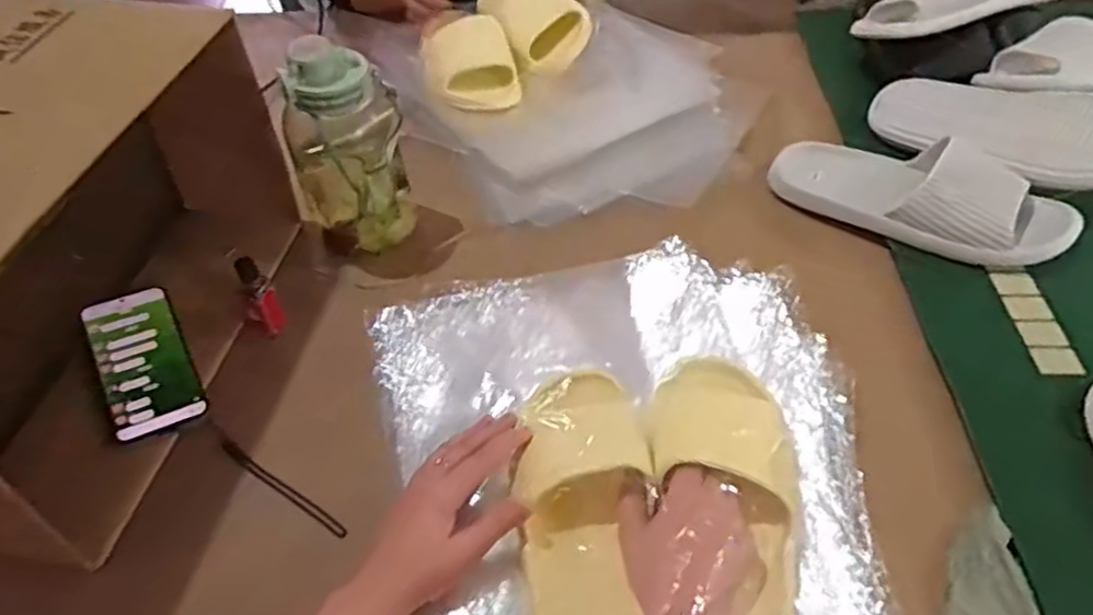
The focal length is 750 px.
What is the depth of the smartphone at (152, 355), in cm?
66.5
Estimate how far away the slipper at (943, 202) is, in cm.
75.0
